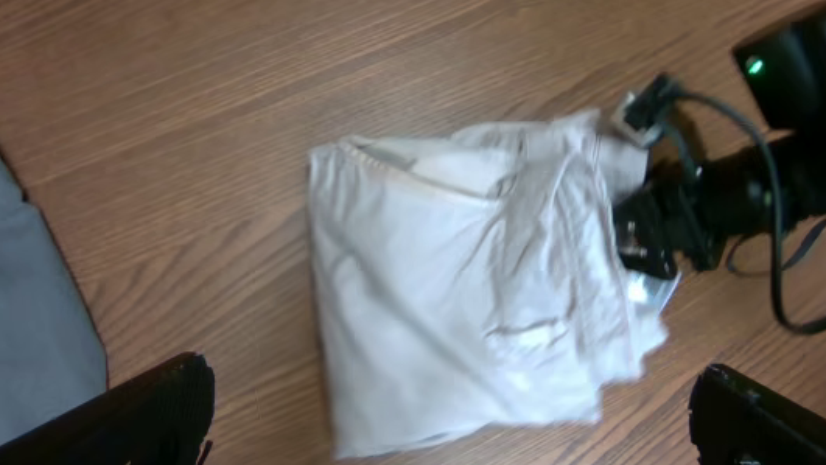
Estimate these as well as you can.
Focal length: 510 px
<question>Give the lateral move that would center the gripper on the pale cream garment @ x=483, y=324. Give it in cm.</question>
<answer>right: 1.9</answer>
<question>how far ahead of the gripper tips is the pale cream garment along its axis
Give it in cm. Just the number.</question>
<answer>20.9</answer>
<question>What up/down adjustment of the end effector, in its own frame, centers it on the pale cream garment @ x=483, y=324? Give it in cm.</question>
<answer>down: 15.9</answer>
